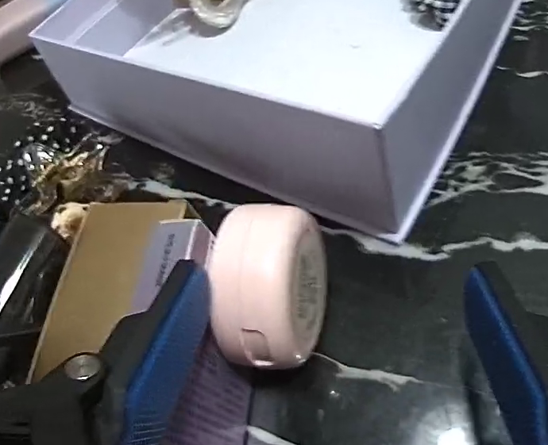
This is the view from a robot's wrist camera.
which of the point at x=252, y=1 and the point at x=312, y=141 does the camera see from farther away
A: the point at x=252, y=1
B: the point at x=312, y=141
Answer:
A
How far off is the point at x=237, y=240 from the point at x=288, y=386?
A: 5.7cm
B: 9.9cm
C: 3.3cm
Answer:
A
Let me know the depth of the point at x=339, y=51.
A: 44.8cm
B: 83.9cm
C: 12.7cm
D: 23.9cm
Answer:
D
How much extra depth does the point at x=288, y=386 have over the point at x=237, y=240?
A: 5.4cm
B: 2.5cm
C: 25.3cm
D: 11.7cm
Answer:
B
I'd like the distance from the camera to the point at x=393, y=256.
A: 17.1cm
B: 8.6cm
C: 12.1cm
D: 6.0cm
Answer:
A
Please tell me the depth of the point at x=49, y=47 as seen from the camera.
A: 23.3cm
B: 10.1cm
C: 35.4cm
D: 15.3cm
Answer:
A
